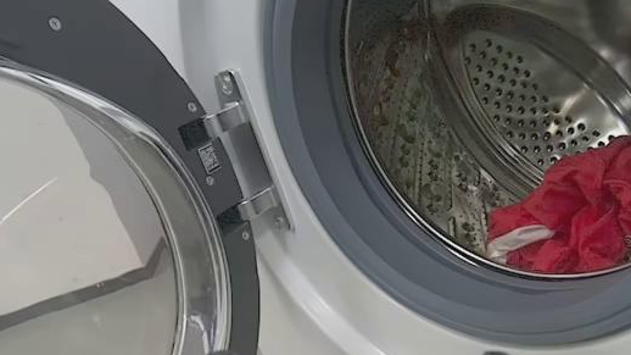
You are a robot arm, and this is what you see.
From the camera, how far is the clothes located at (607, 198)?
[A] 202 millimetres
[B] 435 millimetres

B

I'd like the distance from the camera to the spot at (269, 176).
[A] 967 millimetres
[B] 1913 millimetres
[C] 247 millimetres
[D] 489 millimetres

D

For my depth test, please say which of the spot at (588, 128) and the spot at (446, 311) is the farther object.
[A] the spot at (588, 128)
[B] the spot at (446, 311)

A

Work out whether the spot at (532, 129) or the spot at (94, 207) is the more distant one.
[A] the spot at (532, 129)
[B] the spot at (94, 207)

A

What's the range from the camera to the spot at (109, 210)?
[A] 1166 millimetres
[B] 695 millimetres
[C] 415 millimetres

C

